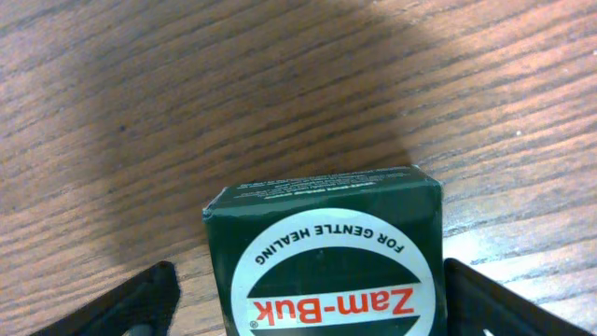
In my own camera frame, to point at the dark green Zam-Buk box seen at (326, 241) I have to go up.
